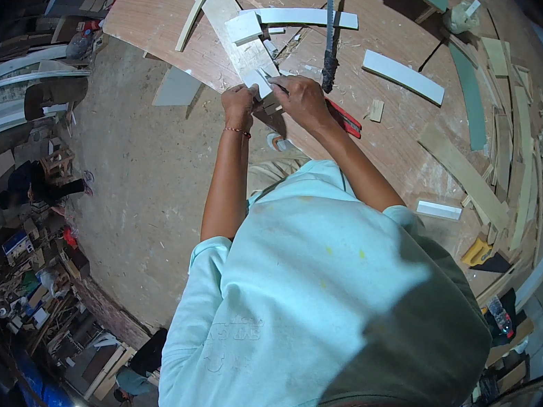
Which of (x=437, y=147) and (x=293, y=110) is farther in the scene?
(x=437, y=147)

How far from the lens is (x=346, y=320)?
0.505 feet

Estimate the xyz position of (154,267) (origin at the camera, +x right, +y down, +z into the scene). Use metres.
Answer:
(-1.293, 0.695, 2.012)

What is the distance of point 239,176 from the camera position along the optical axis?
1.067ft

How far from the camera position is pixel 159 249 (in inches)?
73.58

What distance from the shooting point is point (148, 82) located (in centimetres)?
120.5

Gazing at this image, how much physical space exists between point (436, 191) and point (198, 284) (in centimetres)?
54.5

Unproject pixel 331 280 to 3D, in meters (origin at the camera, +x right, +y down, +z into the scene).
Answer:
(0.058, 0.075, 0.191)

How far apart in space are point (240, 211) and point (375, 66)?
0.39 m

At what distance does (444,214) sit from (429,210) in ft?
0.18

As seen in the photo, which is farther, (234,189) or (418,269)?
(234,189)

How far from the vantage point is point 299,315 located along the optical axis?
17.7 cm

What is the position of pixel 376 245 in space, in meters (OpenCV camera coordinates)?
(0.113, 0.045, 0.204)

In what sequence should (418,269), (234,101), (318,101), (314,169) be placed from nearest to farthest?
(418,269) → (318,101) → (234,101) → (314,169)

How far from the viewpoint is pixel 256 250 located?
0.23m

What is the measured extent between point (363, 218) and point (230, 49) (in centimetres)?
44.3

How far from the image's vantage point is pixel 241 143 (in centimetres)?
32.7

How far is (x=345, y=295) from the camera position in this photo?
17.4cm

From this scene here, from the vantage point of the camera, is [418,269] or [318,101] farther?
[318,101]

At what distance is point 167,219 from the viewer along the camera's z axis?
1.67 metres

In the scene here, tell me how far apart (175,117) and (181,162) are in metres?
0.33

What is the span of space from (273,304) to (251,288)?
0.03 m

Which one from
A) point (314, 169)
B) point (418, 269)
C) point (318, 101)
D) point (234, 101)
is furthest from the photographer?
point (314, 169)
